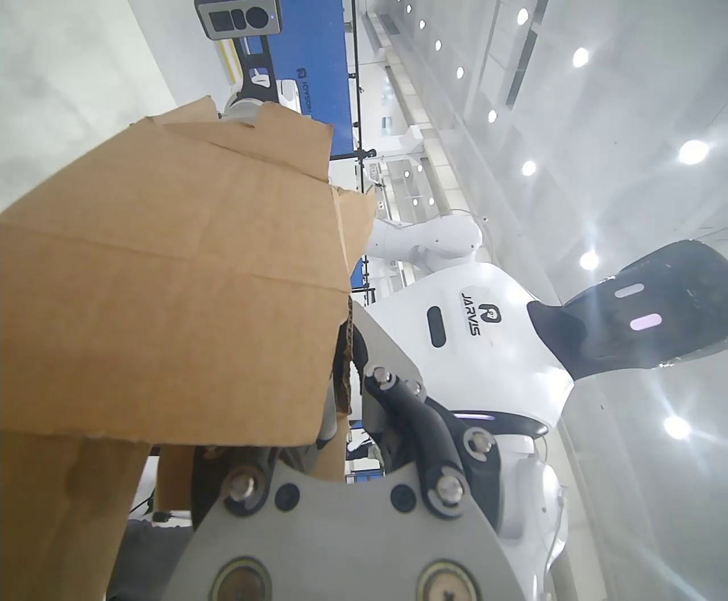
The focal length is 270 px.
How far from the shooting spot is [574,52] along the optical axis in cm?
342.1

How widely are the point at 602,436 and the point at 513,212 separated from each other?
3821mm

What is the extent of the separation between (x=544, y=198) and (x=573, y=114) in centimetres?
121.5

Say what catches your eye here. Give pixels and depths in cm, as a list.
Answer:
- cardboard (170, 284): 6.2 cm

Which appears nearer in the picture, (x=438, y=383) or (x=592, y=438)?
(x=438, y=383)

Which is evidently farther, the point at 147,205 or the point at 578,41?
the point at 578,41

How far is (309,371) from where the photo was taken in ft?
0.198

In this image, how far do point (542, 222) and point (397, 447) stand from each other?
5554 mm

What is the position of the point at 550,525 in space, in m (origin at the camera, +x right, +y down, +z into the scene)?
(0.249, 0.269, 0.307)

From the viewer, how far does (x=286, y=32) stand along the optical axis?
7.268 ft

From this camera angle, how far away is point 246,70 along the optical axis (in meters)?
0.269

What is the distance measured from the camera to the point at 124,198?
0.222 feet

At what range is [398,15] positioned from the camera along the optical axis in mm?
6117

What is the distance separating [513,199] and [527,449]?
562.1 cm

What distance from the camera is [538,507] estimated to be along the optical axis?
0.315 metres

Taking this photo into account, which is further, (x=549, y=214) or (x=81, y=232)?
(x=549, y=214)

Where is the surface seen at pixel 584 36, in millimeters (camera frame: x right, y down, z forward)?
(3256, -3698, 3231)

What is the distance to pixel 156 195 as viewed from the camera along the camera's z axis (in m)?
0.072
